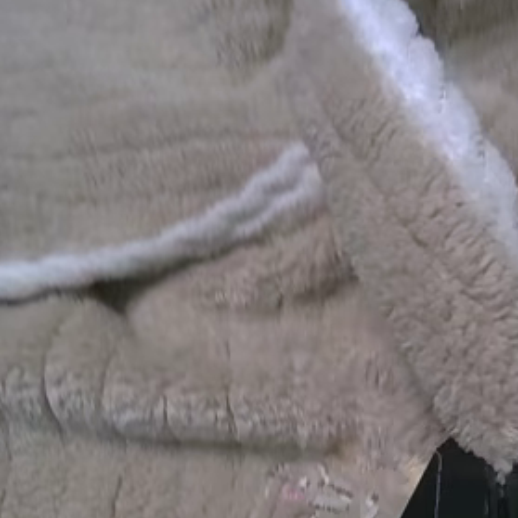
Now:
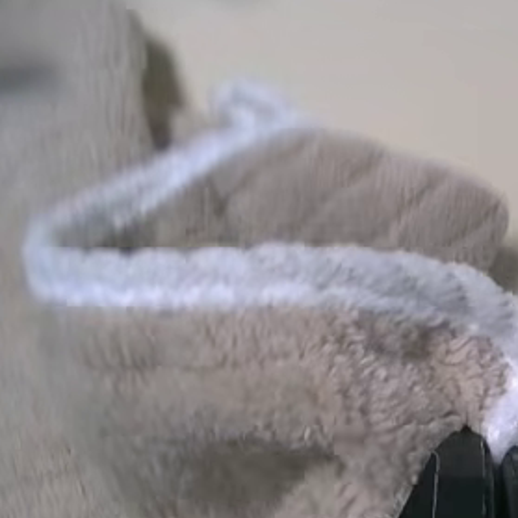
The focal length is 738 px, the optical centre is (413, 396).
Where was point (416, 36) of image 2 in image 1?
out of view
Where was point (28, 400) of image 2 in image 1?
[150, 70]
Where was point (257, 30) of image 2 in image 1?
out of view
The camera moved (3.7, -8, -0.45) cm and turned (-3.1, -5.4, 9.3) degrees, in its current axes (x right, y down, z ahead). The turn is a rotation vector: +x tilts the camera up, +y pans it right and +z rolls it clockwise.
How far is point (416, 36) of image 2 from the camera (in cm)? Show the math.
Match in image 1: out of view, so can't triangulate
Estimated depth ≈ 23.7 cm
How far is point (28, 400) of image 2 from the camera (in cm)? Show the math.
Match in image 1: (150, 70)
Lens distortion: small
Corrected for the turn = (150, 70) rotated by (3.1, 5.4, -9.3) degrees = (169, 74)
Shift in y = 74 - 400 = -326 px
Pixels from centre = 74 - 396 = -322 px
Depth = (focal length × move down - pixels from centre × move ahead) / shift = (738 × (-8) - (-322) × (-0.45)) / (-326) = (-5904 - 144.9) / (-326) = -6048.9 / (-326) = 18.6 cm
